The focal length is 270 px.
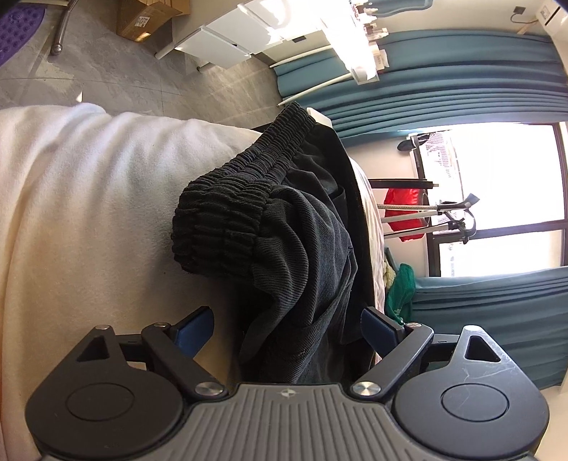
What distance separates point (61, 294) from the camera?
0.094 metres

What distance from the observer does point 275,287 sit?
13.2 centimetres

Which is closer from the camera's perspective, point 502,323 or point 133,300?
point 133,300

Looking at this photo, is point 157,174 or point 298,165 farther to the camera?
point 298,165

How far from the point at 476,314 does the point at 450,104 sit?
159.5cm

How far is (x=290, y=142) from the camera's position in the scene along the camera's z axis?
34.8cm

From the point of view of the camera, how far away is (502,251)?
65.06 inches

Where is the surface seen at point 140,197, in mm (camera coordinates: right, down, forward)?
(-92, -22, 154)

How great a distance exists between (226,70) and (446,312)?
2271mm

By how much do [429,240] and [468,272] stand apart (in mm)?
450

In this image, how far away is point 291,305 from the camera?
144mm

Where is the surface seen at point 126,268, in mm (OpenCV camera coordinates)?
(-89, 20, 133)

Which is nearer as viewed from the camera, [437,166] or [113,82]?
[113,82]

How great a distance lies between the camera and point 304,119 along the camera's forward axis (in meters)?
0.379

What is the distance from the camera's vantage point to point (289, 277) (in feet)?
0.447

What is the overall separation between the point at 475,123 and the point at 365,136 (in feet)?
2.801

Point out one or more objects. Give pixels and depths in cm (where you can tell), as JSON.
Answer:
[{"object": "ribbed elastic waistband", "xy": [228, 226], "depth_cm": 13.9}, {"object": "cardboard box", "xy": [145, 14]}, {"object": "pale bed cover", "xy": [87, 211], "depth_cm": 11.9}, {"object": "bright window", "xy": [501, 197]}]

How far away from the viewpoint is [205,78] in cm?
118.1
